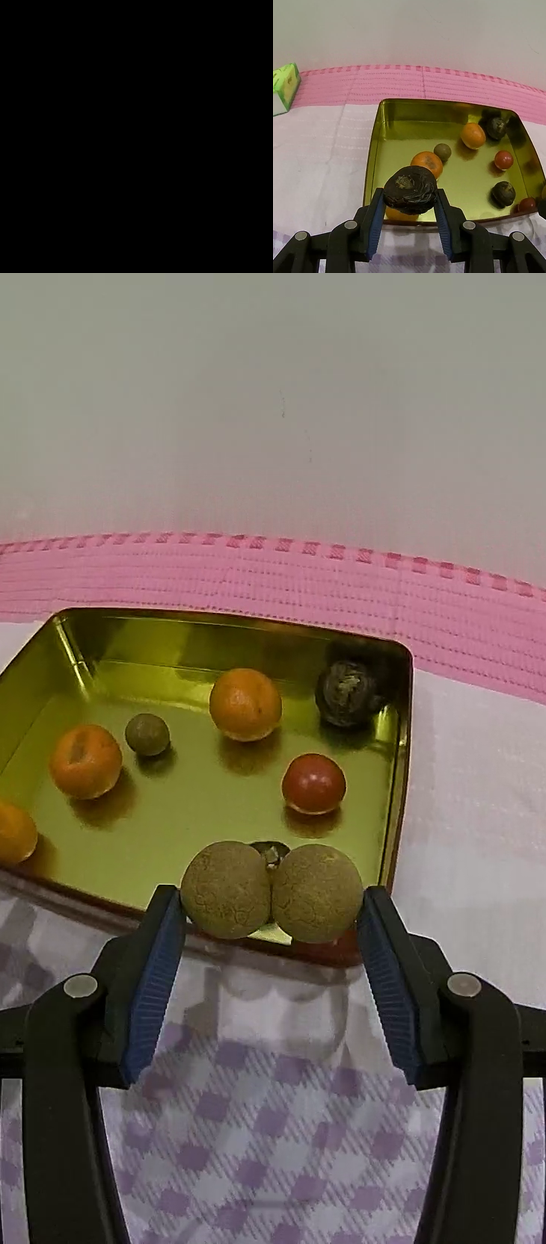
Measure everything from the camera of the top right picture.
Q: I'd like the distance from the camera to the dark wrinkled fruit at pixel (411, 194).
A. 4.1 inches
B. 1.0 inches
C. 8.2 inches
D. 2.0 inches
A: A. 4.1 inches
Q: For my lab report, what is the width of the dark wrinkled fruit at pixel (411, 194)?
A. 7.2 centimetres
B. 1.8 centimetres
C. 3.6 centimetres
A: C. 3.6 centimetres
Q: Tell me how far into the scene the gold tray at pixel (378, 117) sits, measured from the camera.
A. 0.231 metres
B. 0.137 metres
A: A. 0.231 metres
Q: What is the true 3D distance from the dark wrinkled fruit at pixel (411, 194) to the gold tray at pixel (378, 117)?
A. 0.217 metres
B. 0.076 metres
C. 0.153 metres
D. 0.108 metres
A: C. 0.153 metres
